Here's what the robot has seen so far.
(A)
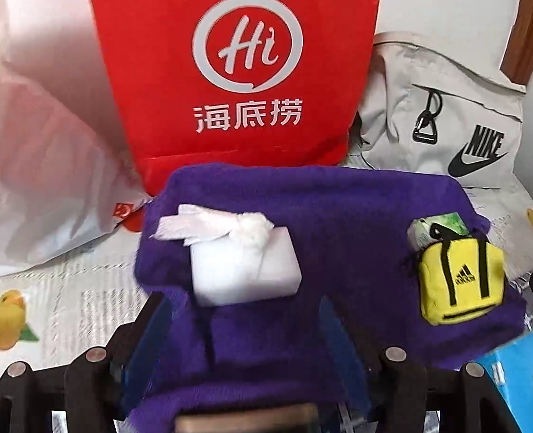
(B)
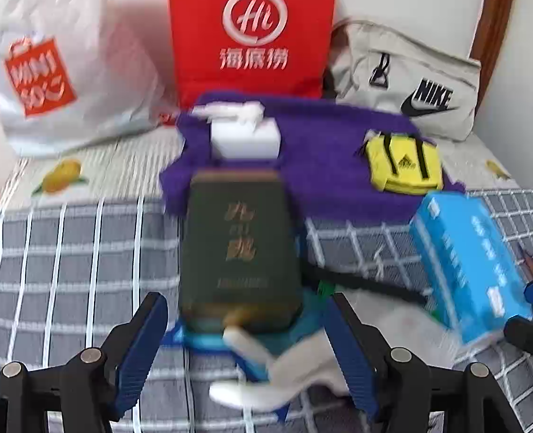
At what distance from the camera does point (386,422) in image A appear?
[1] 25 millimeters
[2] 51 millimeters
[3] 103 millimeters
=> 2
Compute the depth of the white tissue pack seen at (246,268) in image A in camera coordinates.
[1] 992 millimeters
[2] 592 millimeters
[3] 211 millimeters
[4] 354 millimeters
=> 3
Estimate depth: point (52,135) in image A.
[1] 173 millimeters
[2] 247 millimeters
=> 1
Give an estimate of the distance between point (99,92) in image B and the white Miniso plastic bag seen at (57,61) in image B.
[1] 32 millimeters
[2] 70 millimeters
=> 2
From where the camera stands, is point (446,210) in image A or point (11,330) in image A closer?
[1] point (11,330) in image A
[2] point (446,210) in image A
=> 1
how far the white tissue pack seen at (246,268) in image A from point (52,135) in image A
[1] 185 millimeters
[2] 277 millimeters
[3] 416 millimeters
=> 1
